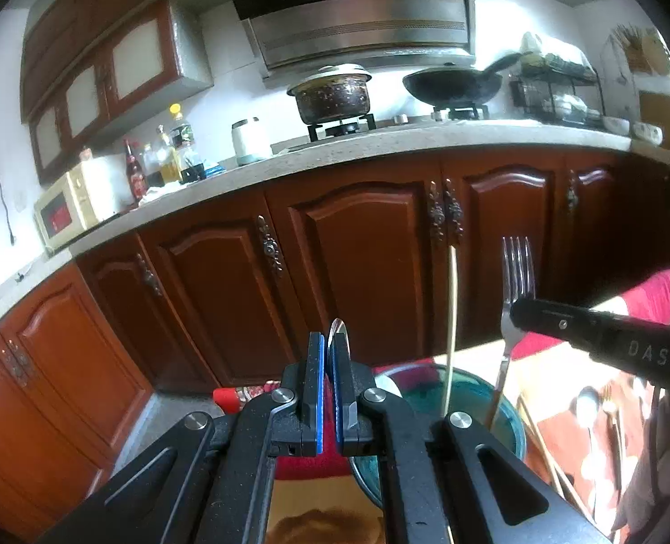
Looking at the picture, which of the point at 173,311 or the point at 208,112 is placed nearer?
the point at 173,311

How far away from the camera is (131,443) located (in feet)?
2.398

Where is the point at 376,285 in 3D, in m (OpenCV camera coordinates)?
(0.104, 0.034, 0.695)

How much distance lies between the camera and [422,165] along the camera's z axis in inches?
21.70

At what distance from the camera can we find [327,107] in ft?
2.134

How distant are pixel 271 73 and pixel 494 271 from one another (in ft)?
3.438

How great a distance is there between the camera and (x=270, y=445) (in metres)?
0.060

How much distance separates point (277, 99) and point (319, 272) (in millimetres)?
773

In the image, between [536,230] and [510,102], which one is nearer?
[536,230]

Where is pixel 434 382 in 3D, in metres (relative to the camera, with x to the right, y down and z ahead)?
(0.077, 0.084, 0.190)

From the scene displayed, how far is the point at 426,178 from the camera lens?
56.5 cm

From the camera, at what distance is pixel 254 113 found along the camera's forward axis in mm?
976

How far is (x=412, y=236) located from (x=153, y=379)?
3.750 ft

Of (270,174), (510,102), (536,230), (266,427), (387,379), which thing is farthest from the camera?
(510,102)

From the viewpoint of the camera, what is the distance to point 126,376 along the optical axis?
2.702 ft

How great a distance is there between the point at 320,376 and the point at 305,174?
0.538 metres

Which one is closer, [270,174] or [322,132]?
[270,174]

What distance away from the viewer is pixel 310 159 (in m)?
0.537

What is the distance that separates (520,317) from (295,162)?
516 millimetres

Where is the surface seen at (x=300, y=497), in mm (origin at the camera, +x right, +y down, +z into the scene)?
(-34, 238, 219)

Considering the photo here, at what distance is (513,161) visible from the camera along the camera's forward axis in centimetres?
52.9

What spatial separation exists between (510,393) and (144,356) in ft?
3.752

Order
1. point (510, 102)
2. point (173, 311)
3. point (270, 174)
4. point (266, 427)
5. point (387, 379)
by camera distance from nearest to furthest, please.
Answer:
1. point (266, 427)
2. point (387, 379)
3. point (270, 174)
4. point (173, 311)
5. point (510, 102)
